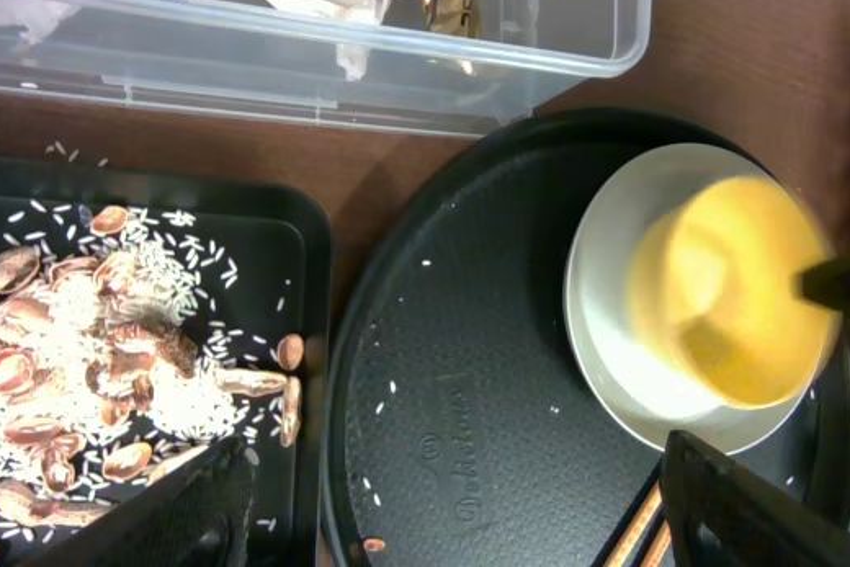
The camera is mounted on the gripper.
> What's the offset between my fingertips and the shallow black tray at (510, 477), per axis of my own frame?
1.1 inches to the right, 6.5 inches down, 5.9 inches forward
